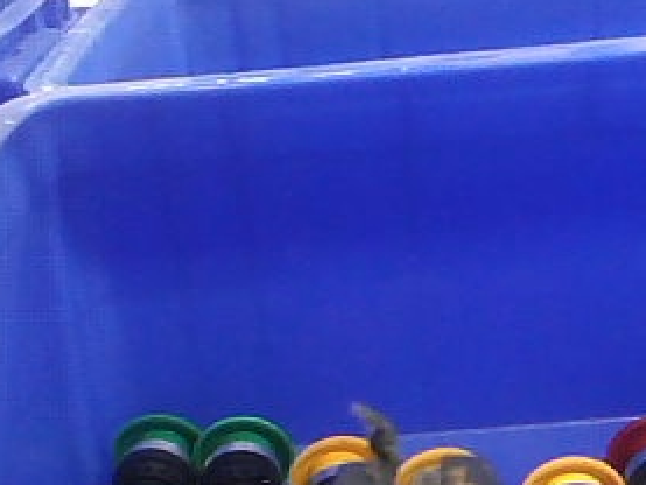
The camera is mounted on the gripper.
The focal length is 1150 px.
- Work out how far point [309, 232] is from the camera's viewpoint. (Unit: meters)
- 0.435 m
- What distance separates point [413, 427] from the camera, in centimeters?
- 46.8 cm
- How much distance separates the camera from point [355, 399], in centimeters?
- 46.2 cm
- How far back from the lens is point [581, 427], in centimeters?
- 46.4 cm
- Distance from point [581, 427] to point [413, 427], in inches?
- 2.7 in
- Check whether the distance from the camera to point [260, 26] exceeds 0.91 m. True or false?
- False
